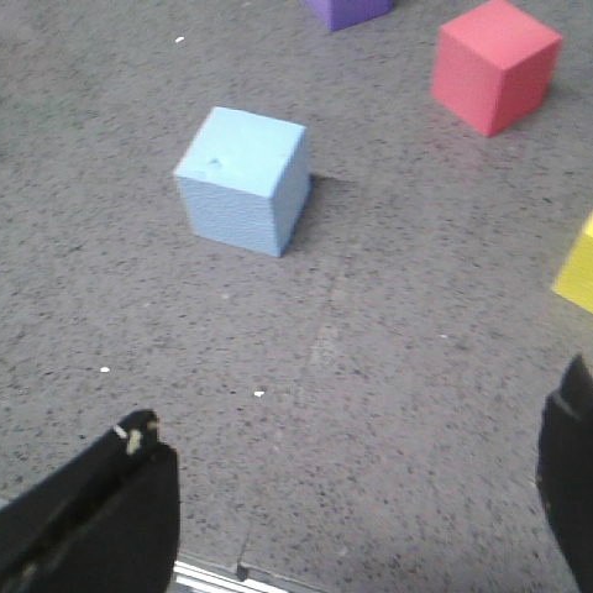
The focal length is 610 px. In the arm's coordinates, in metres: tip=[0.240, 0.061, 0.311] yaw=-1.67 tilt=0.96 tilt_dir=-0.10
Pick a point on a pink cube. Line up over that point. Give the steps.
Pink cube: at (497, 52)
Going straight down, the gripper lands: below the picture
Gap right in the picture ~ 0.102 m
Gap up in the picture ~ 0.321 m
Picture right, in the arm's axes = (cos(yaw), sin(yaw)) = (cos(-1.67), sin(-1.67)) = (-0.099, -0.995)
Picture up, in the arm's axes = (-sin(yaw), cos(yaw)) = (0.995, -0.099)
Move = gap right * picture right + gap up * picture up = 0.102 * (-0.099, -0.995) + 0.321 * (0.995, -0.099) = (0.309, -0.133) m
New position = tip + move = (0.240, 0.061) + (0.309, -0.133) = (0.549, -0.072) m
Distance to move = sqrt(0.309**2 + (-0.133)**2) = 0.336 m
Lined up already (within 0.02 m)? 0.336 >= 0.02, so no
